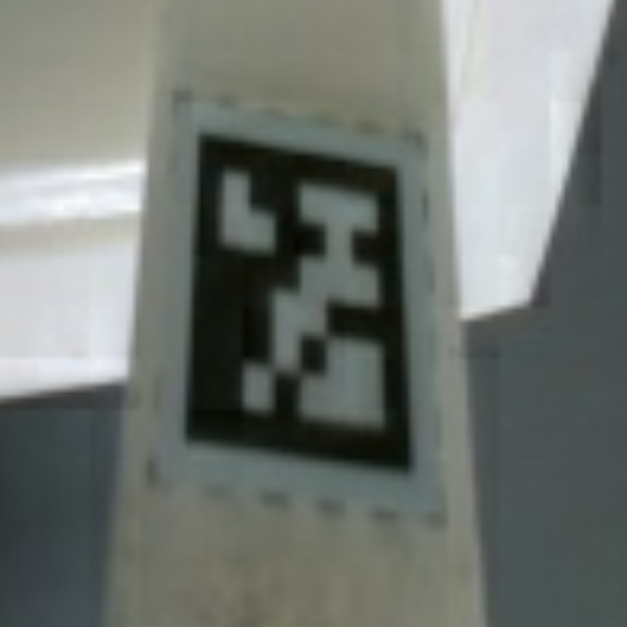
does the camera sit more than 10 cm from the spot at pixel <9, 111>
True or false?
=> true
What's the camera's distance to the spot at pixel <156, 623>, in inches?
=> Somewhere near 3.3 in.
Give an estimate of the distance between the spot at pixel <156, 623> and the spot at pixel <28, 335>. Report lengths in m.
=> Roughly 0.072 m.
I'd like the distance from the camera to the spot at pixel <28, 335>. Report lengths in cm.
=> Maybe 14.8 cm.
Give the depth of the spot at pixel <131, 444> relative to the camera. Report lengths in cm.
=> 8.9 cm.
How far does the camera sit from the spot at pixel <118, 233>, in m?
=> The camera is 0.144 m from the spot at pixel <118, 233>.
